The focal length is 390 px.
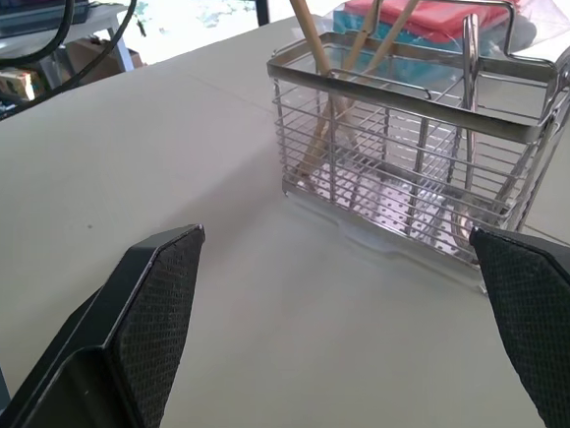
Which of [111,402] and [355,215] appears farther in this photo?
[355,215]

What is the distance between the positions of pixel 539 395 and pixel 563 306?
2.0 cm

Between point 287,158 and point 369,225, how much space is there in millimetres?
103

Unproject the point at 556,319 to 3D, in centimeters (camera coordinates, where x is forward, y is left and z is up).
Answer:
(6.9, -4.9, -1.9)

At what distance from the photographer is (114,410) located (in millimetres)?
62

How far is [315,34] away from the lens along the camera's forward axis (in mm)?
253

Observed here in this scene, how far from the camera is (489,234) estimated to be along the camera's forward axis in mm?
95

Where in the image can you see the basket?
[400,163]

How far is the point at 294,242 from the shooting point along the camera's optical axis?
0.345 meters

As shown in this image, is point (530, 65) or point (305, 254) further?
point (305, 254)

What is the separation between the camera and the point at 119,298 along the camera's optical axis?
6.3 cm

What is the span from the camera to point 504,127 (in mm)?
215

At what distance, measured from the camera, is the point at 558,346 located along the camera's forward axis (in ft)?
0.226

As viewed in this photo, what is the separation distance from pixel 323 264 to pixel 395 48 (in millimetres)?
181

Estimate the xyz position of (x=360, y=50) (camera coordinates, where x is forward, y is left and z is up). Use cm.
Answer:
(30.5, -5.9, 12.9)

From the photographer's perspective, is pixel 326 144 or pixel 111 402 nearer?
pixel 111 402

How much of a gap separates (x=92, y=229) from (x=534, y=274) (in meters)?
0.391

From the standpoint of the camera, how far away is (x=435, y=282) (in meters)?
0.300
